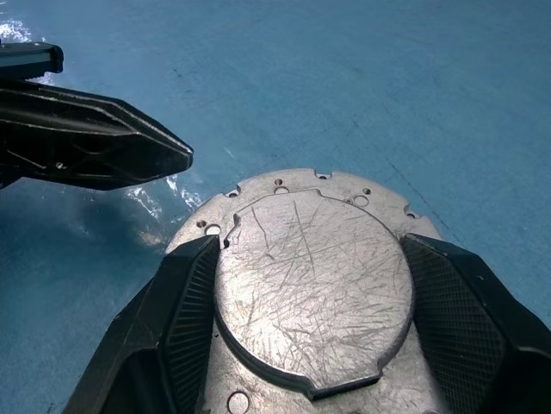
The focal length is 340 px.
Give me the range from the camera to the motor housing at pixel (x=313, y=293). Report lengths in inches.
3.5 in from the camera.

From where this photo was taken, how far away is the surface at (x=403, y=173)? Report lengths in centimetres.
17.8 cm or so.

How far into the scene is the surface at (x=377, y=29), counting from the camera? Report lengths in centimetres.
26.1 cm from the camera.

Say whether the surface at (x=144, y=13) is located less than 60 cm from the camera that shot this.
yes

